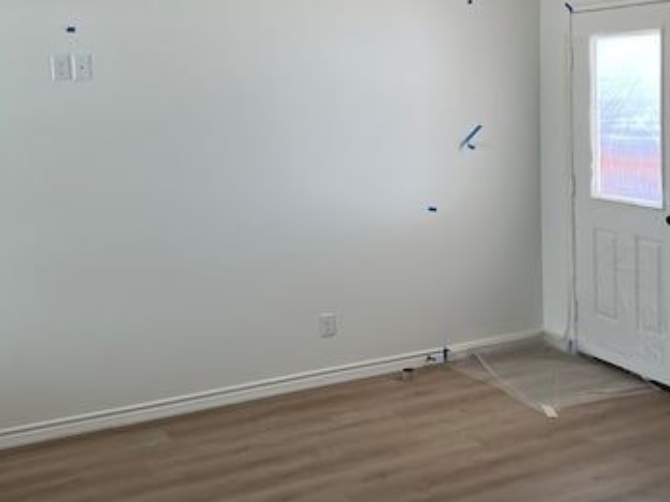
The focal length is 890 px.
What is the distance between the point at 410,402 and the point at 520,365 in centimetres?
81

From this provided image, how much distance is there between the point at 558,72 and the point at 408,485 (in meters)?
2.59

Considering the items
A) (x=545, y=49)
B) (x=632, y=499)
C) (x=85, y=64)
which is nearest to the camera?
(x=632, y=499)

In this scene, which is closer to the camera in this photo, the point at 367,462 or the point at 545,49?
the point at 367,462

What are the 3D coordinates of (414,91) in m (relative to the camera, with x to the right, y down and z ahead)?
(0.44, -0.89, 4.91)

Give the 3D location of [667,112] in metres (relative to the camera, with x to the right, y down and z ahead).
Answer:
(1.65, -0.68, 4.27)

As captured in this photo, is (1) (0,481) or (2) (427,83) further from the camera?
(2) (427,83)

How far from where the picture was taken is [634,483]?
11.7 ft

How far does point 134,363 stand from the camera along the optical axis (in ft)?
14.9

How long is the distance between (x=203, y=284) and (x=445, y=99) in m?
1.68

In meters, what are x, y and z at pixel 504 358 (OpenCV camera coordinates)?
(0.99, 0.62, 5.22)

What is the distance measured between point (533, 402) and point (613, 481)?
0.93 metres

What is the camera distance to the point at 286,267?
187 inches

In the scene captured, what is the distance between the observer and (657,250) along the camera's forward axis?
4474mm

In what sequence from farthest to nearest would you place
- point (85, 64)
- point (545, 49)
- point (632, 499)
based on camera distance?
point (545, 49) > point (85, 64) > point (632, 499)

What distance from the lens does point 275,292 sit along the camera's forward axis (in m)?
4.76

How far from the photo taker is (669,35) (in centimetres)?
419

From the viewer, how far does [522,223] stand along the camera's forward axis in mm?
5328

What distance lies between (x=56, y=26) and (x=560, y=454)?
295cm

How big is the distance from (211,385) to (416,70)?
199cm

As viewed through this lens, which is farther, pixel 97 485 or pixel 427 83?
pixel 427 83

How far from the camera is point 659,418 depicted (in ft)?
13.7

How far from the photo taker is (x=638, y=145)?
452cm
